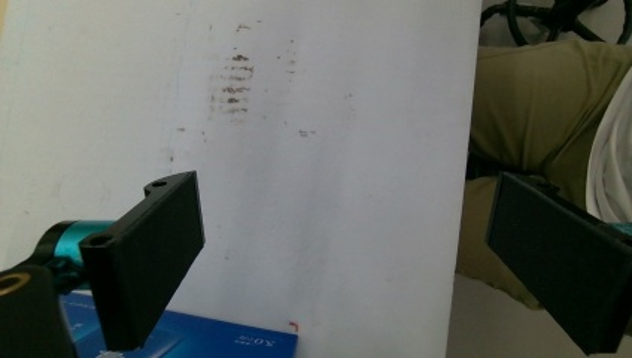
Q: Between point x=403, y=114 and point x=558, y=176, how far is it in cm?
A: roughly 27.9 centimeters
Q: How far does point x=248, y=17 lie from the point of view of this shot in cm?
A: roughly 33.5 centimeters
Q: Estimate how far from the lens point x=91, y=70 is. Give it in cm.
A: roughly 34.1 centimeters
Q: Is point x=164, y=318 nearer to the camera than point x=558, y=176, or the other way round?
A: point x=164, y=318
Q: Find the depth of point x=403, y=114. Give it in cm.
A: roughly 31.9 centimeters
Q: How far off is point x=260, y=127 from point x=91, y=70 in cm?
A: roughly 19.3 centimeters
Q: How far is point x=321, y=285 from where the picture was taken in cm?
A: roughly 31.2 centimeters
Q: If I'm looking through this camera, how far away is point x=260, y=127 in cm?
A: roughly 32.7 centimeters
